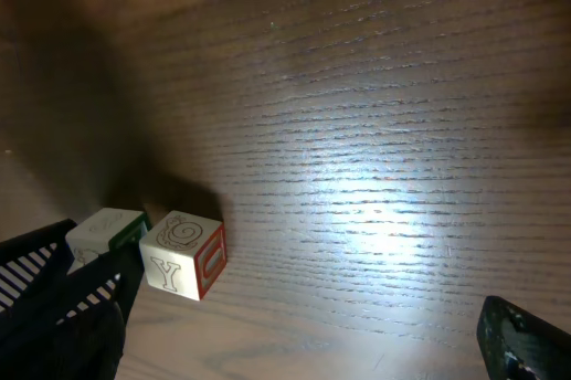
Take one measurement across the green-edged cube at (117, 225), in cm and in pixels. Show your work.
Physical span ≈ 4.0 cm
Edge pixels: (71, 248), (144, 213)
Span in pixels = √((144 − 71)² + (248 − 213)²) = 81 px
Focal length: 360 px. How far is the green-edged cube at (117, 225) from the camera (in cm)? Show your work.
Depth = focal length × physical span / span in pixels = 360 × 4.0 / 81 = 17.8 cm
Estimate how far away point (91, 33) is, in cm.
15.4
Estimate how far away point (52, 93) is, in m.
0.178
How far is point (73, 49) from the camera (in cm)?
16.1
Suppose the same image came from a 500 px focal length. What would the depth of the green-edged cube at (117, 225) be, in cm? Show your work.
Depth = focal length × physical span / span in pixels = 500 × 4.0 / 81 = 24.7 cm
